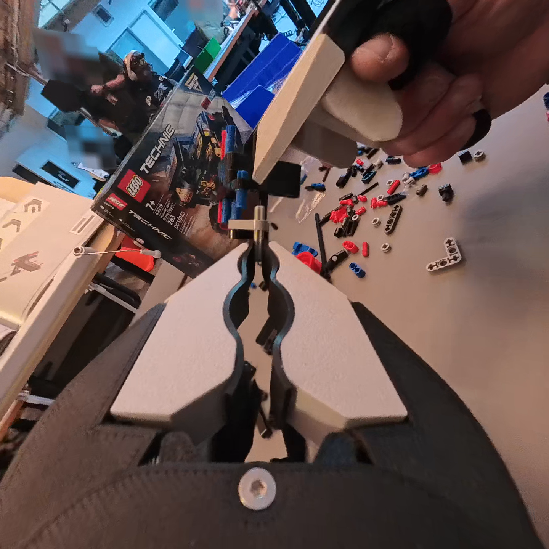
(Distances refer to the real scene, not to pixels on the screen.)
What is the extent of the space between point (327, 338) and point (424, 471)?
3.5 cm

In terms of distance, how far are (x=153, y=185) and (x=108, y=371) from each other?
345 mm

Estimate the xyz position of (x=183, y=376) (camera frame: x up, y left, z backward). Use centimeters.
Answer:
(-2.4, 2.2, -7.1)

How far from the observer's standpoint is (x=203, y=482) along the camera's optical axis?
49 mm

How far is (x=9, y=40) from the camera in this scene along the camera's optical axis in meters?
4.773

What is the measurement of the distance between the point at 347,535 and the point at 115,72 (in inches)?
76.41

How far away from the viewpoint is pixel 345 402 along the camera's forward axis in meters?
0.067

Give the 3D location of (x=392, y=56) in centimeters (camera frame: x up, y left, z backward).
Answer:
(9.5, -5.0, -13.7)

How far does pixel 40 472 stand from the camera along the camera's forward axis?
53 millimetres

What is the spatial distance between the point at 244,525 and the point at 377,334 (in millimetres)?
56

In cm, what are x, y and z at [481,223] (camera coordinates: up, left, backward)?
(3.6, -14.6, -22.6)

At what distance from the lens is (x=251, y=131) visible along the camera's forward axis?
20.43 inches

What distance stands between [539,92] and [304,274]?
279 millimetres

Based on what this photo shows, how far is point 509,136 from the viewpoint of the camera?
248 mm

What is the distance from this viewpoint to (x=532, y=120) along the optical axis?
0.790 feet

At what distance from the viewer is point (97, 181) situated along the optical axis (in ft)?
9.307

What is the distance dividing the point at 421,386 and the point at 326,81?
0.130m

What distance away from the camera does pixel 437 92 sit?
0.166m
